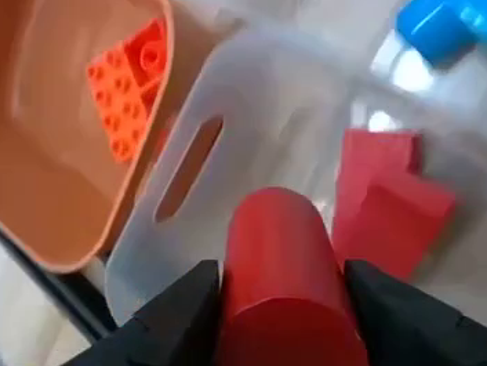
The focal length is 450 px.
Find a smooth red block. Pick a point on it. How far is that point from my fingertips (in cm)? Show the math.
Where the fingertips would meet: at (280, 282), depth ≈ 11.0 cm
Smooth red block: at (291, 358), depth ≈ 8.3 cm
Ahead = object depth - fingertip depth = 8.3 - 11.0 = -2.7 cm
Right of the fingertips ≈ 0.0 cm
Down from the fingertips ≈ 1.0 cm
Distance = sqrt(ahead^2 + right^2 + down^2) = sqrt((-2.7)^2 + 0.0^2 + 1.0^2) = 2.9 cm
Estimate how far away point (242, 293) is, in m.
0.086
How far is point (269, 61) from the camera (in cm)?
24.1
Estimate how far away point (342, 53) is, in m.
0.220
